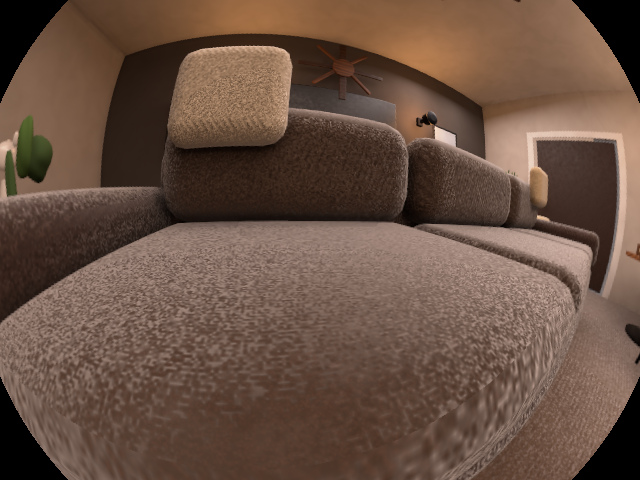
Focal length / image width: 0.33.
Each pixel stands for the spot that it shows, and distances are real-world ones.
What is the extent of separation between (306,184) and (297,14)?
2.55m

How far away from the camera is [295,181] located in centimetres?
64.2

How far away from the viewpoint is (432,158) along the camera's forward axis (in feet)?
2.55

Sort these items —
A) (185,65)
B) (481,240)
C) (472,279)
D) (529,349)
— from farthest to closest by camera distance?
(481,240), (185,65), (472,279), (529,349)

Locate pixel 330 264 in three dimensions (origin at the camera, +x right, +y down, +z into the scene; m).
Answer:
(0.015, 0.035, 0.297)

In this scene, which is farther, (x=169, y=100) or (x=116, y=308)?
(x=169, y=100)

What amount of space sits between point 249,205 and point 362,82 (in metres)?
2.66

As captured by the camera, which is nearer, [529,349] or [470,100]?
[529,349]

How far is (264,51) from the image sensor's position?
428 millimetres

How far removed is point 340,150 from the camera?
2.147ft

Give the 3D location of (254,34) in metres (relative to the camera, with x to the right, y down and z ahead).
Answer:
(-0.853, -2.677, 1.693)

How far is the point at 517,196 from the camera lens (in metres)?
1.04

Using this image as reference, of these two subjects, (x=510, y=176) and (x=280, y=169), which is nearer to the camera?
(x=280, y=169)

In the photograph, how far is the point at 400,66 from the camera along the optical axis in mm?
2257

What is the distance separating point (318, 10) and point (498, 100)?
3541mm

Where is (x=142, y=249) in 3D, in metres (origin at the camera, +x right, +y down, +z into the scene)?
(-0.342, 0.018, 0.302)

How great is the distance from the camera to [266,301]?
0.18 m

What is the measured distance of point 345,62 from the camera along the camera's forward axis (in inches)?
75.83

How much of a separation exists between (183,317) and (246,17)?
3035mm

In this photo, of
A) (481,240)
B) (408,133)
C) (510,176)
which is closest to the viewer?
(481,240)

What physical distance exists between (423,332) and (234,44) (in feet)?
10.51

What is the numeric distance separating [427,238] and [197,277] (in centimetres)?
53.9

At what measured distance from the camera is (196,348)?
11.0cm
